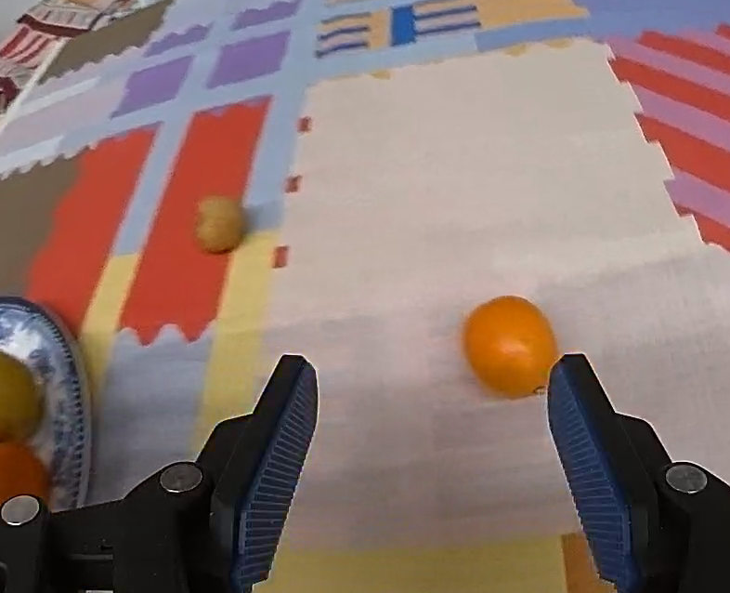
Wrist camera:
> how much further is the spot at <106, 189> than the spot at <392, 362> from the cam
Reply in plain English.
The spot at <106, 189> is 4.9 in farther back.
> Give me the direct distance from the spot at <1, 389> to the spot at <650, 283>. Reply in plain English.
Looks like 11.3 in.
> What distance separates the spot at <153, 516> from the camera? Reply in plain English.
About 2.9 in.
